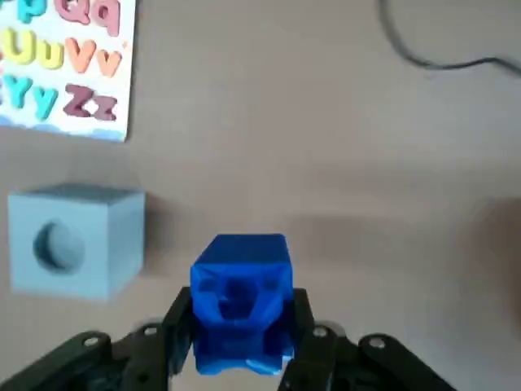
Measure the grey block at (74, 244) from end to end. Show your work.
Real size ~ 11.4 cm
Endpoints: (73, 297), (77, 184)
Apparent size = sqrt((77 - 73)**2 + (297 - 184)**2) = 113 px
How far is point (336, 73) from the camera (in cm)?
32.2
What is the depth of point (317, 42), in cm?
31.7
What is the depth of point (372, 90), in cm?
32.3
